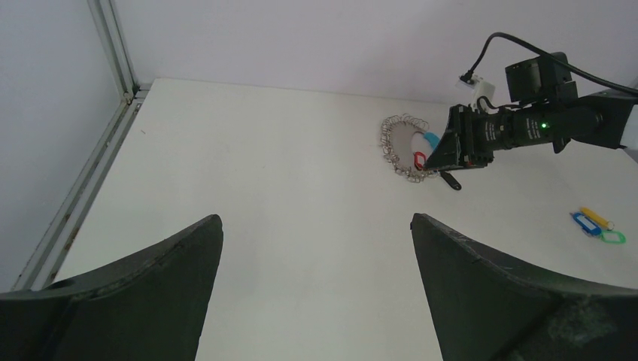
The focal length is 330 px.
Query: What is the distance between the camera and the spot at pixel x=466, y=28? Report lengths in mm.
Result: It's roughly 657 mm from the lens.
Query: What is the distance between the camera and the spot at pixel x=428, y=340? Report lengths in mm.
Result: It's roughly 401 mm from the lens.
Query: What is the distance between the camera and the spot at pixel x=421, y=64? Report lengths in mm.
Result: It's roughly 707 mm from the lens.
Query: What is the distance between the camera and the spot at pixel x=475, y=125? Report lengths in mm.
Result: It's roughly 500 mm from the lens.
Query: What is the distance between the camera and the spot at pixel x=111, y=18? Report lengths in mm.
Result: It's roughly 574 mm from the lens.
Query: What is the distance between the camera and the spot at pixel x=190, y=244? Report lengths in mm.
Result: It's roughly 112 mm from the lens.
